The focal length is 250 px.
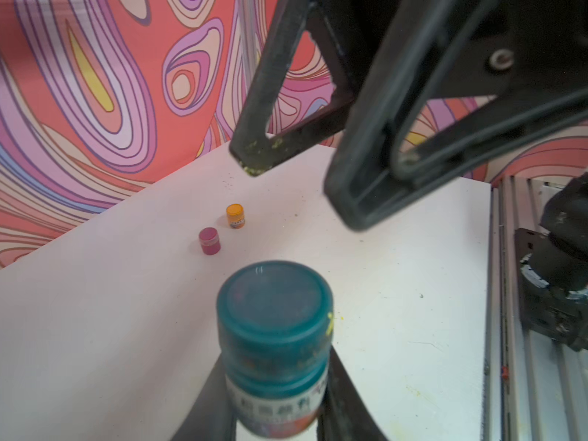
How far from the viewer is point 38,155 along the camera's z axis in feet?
1.352

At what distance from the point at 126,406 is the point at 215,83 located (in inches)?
28.66

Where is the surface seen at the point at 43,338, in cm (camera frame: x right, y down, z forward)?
(-34.4, 15.2, 31.3)

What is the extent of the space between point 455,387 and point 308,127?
1.071 feet

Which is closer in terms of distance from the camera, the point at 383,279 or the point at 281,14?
the point at 281,14

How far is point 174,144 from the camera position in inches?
25.36

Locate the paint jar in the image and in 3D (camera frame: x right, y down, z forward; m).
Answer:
(276, 397), at (-0.004, 0.041, 0.062)

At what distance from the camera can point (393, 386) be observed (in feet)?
0.950

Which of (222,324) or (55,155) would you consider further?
(55,155)

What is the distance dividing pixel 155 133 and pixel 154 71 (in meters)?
0.132

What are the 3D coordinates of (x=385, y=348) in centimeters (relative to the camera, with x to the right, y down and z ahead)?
(11.1, 14.8, 32.0)

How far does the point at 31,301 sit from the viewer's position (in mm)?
351

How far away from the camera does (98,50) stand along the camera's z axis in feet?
1.469

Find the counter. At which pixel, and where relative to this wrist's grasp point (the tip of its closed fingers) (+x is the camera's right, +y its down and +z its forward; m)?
[71, 344], offset (-0.290, 0.106, 0.212)

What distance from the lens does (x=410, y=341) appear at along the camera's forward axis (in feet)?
1.073

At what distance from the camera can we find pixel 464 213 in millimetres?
515

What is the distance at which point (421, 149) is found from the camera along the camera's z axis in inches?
2.45

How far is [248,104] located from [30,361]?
434 mm

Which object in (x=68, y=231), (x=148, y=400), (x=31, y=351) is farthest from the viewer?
(x=68, y=231)
